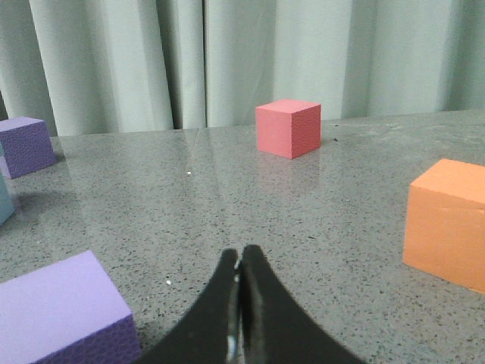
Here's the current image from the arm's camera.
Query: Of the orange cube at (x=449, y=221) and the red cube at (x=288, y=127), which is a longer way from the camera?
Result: the red cube
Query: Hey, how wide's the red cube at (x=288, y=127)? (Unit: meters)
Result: 0.084 metres
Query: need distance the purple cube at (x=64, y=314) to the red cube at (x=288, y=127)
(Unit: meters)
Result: 0.349 metres
